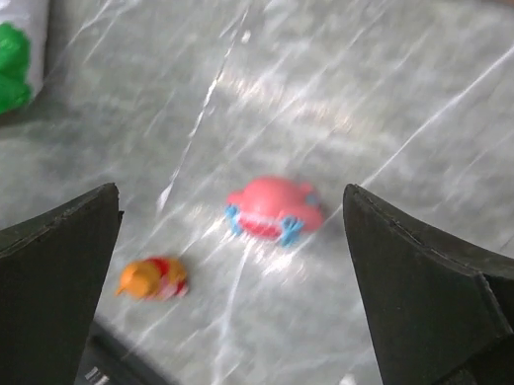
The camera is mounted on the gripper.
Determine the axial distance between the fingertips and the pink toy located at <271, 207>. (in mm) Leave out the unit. 30
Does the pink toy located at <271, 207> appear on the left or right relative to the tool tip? right
